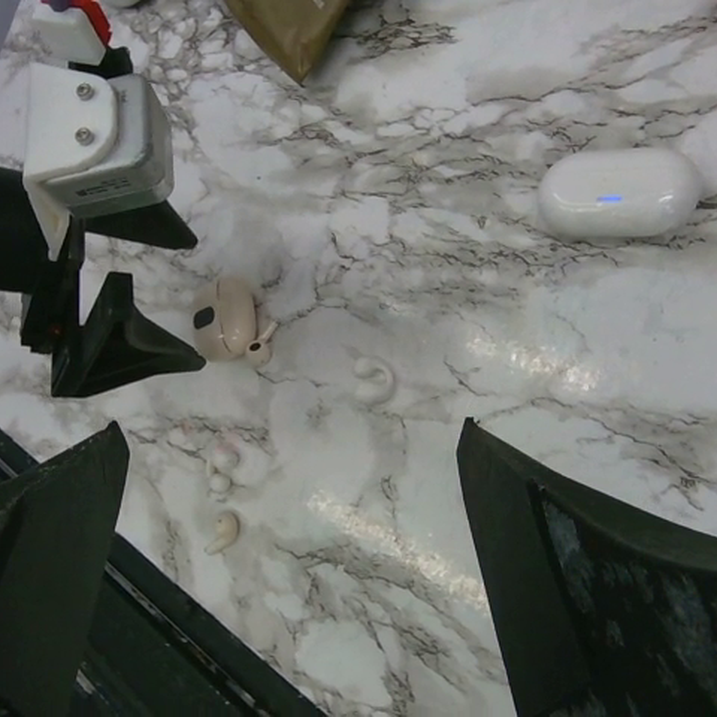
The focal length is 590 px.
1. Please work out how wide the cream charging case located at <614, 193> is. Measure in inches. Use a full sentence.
A grasp on the cream charging case located at <614, 193> requires a jaw opening of about 1.5 inches.
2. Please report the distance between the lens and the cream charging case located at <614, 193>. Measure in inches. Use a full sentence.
Looking through the camera, the cream charging case located at <614, 193> is about 10.2 inches away.
